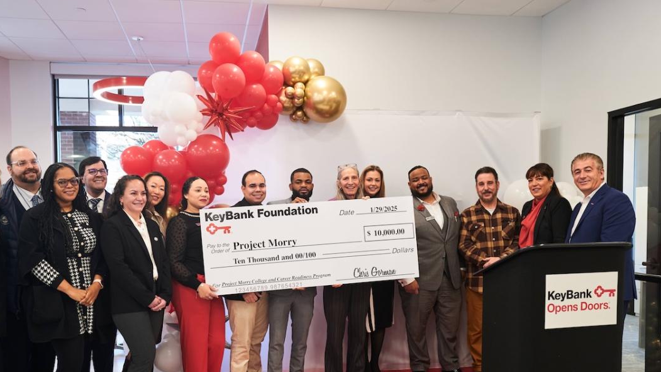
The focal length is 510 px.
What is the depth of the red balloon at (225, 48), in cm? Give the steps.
Edge pixels: (223, 32), (223, 64)
Real size ≈ 24.6 cm
Apparent size = 64 - 32 = 32 px
Distance = focal length * real size / apparent size = 510 * 24.6 / 32 = 392.1 cm
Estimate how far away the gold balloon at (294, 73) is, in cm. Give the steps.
Edge pixels: (292, 56), (292, 86)
Real size ≈ 25.0 cm
Apparent size = 86 - 56 = 30 px
Distance = focal length * real size / apparent size = 510 * 25.0 / 30 = 425.0 cm
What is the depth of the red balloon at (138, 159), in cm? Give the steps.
Edge pixels: (120, 161), (153, 161)
Real size ≈ 26.2 cm
Apparent size = 153 - 120 = 33 px
Distance = focal length * real size / apparent size = 510 * 26.2 / 33 = 404.9 cm
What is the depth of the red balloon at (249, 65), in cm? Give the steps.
Edge pixels: (251, 50), (251, 83)
Real size ≈ 25.7 cm
Apparent size = 83 - 50 = 33 px
Distance = focal length * real size / apparent size = 510 * 25.7 / 33 = 397.2 cm
